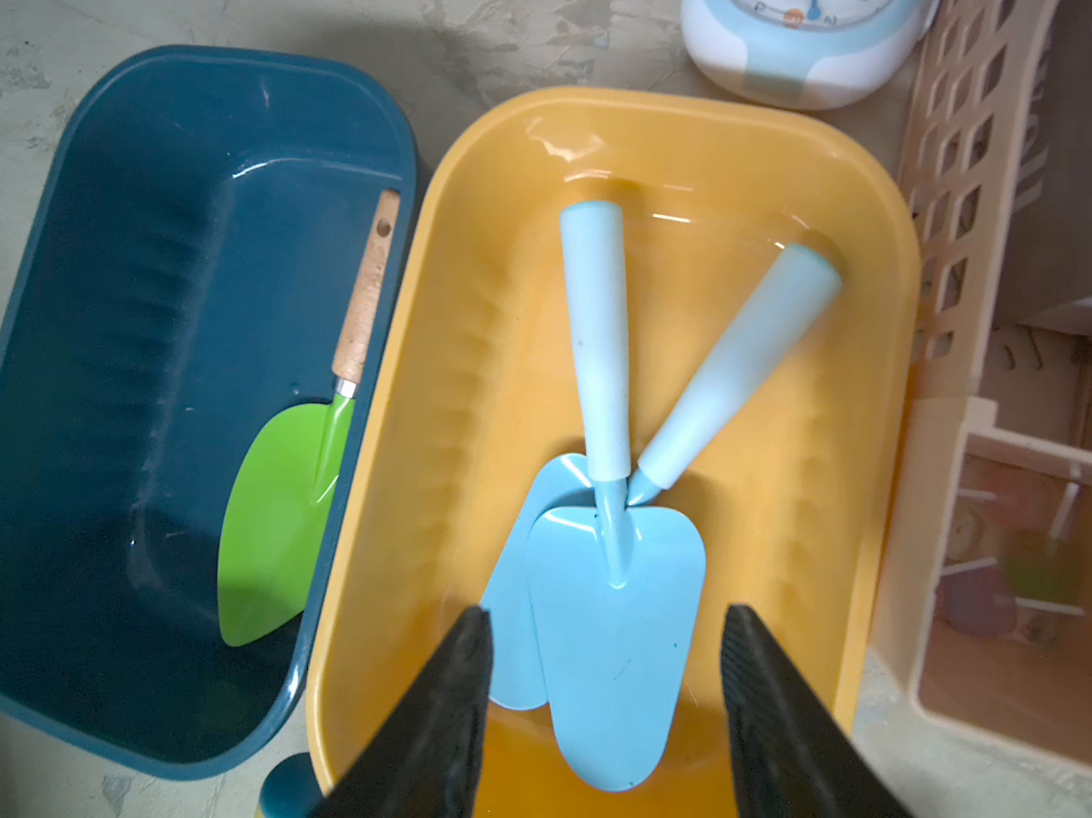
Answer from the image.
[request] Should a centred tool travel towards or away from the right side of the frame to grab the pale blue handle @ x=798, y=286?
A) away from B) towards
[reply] B) towards
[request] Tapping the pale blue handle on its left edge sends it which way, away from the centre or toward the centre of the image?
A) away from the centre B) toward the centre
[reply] A) away from the centre
